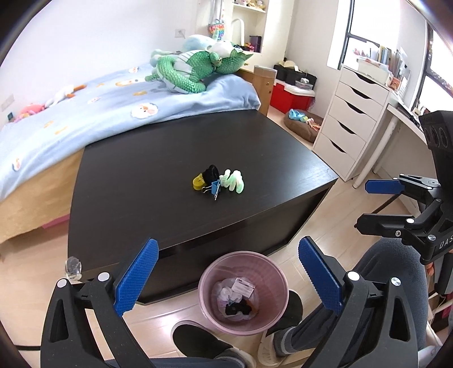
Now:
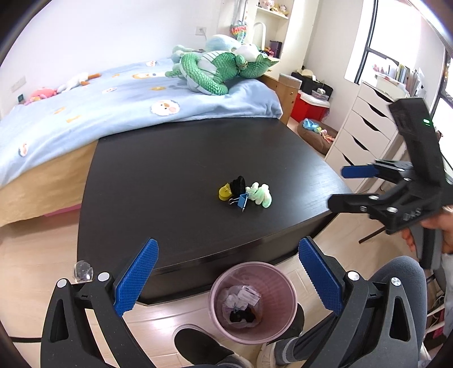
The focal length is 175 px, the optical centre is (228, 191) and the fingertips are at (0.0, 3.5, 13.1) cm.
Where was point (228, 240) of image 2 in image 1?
[203, 227]
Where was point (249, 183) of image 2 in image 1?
[223, 171]
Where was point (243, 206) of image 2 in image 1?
[215, 193]
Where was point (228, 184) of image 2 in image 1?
[201, 174]
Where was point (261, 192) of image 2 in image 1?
[232, 178]
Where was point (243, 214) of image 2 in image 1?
[217, 201]
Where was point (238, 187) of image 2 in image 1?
[210, 176]
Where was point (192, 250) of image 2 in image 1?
[168, 239]
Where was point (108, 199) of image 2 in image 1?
[94, 200]
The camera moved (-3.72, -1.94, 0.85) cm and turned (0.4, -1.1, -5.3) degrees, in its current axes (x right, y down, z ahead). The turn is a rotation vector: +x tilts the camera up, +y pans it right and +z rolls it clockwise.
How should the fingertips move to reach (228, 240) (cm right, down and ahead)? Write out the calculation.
In image 1: (203, 227)
Lens distortion: small
Without the rotation = (203, 227) rotated by (-0.4, 1.1, 5.3) degrees = (203, 226)
Parallax in x = 203 - 228 = -25 px
Pixels from centre = 203 - 228 = -25 px
Depth = (focal length * move right - pixels from centre * move ahead) / parallax = (175 * (-3.72) - (-25) * 0.85) / (-25) = (-651 - (-21.25)) / (-25) = -629.75 / (-25) = 25.2 cm
Right of the camera = (x - centre x) * depth / focal length = (228 - 228) * 25.2 / 175 = 0.0 cm
Down from the camera = (y - centre y) * depth / focal length = (240 - 191) * 25.2 / 175 = 7.1 cm
From the fingertips = (right, down, depth) - fingertips = (0.0, 7.1, 25.2) - (0.0, 3.5, 13.1) = (0.0, 3.6, 12.1) cm
Between the fingers? no
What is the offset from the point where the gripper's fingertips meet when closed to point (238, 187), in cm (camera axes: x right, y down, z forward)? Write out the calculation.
In image 1: (210, 176)
Lens distortion: small
Without the rotation = (210, 176) rotated by (-0.4, 1.1, 5.3) degrees = (215, 176)
Parallax in x = 215 - 238 = -23 px
Pixels from centre = 215 - 228 = -13 px
Depth = (focal length * move right - pixels from centre * move ahead) / parallax = (175 * (-3.72) - (-13) * 0.85) / (-23) = (-651 - (-11.05)) / (-23) = -639.95 / (-23) = 27.8 cm
Right of the camera = (x - centre x) * depth / focal length = (238 - 228) * 27.8 / 175 = 1.6 cm
Down from the camera = (y - centre y) * depth / focal length = (187 - 191) * 27.8 / 175 = -0.6 cm
From the fingertips = (right, down, depth) - fingertips = (1.6, -0.6, 27.8) - (0.0, 3.5, 13.1) = (1.6, -4.1, 14.7) cm
Between the fingers? no
